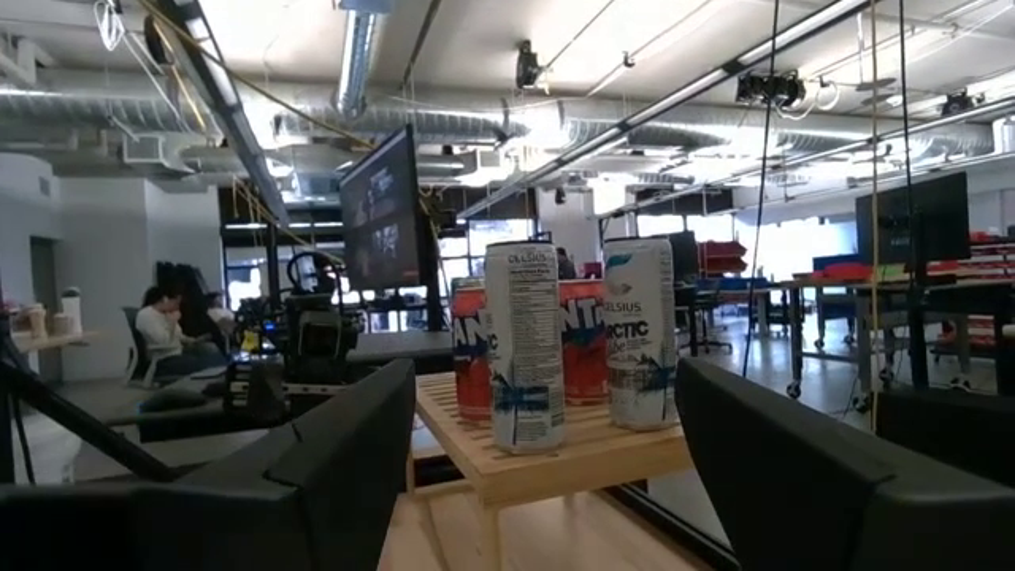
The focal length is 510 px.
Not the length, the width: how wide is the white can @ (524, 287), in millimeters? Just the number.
53
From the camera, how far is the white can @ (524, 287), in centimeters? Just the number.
37.3
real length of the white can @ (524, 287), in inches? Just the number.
6.0
